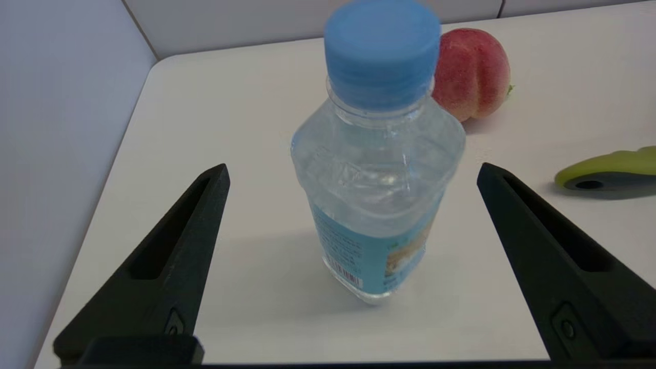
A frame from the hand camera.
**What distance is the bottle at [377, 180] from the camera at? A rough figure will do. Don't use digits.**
Twelve centimetres

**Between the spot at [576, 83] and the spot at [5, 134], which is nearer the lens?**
The spot at [5, 134]

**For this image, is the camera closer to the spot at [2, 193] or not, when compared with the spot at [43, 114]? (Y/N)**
Y

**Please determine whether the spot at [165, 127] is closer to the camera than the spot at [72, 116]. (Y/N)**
N

